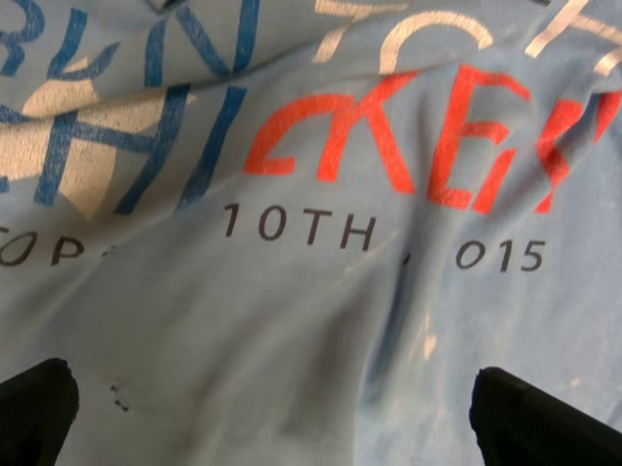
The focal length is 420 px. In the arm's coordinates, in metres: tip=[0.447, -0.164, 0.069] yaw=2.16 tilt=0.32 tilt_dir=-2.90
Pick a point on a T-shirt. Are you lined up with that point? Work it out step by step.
T-shirt: at (289, 206)
Spot straight below the gripper: (251, 289)
Gap right in the picture ≈ 0.015 m
Gap up in the picture ≈ 0.033 m
Picture right, in the arm's axes = (cos(yaw), sin(yaw)) = (cos(2.16), sin(2.16)) = (-0.556, 0.831)
Picture up, in the arm's axes = (-sin(yaw), cos(yaw)) = (-0.831, -0.556)
Move = gap right · picture right + gap up · picture up = 0.015 · (-0.556, 0.831) + 0.033 · (-0.831, -0.556) = (-0.036, -0.006) m
Goal = tip + move = (0.447, -0.164) + (-0.036, -0.006) = (0.411, -0.170) m
Distance to move = √((-0.036)² + (-0.006)²) = 0.036 m
Lined up (within 0.02 m)? 0.036 ≥ 0.02, so no
